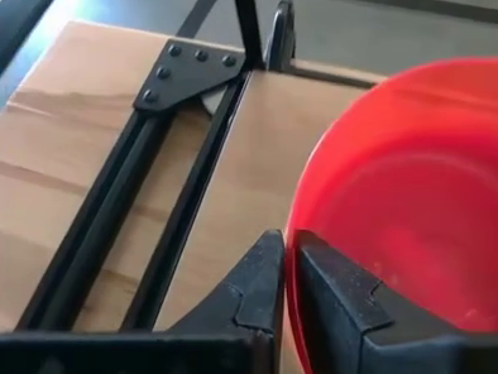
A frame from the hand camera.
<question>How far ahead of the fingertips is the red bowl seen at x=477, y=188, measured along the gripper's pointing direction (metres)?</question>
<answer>0.041 m</answer>
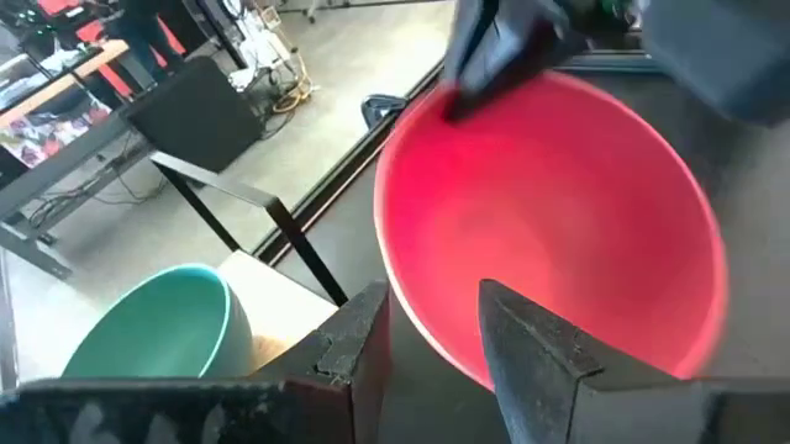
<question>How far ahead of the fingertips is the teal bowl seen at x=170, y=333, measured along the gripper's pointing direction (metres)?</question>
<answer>0.196 m</answer>
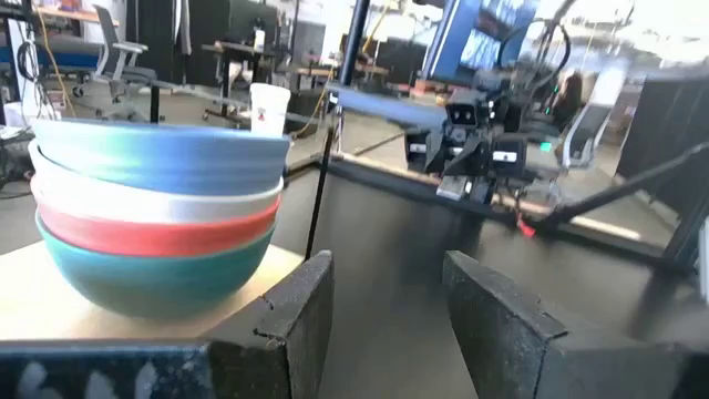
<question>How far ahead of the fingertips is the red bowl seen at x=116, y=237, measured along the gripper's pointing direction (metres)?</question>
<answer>0.073 m</answer>
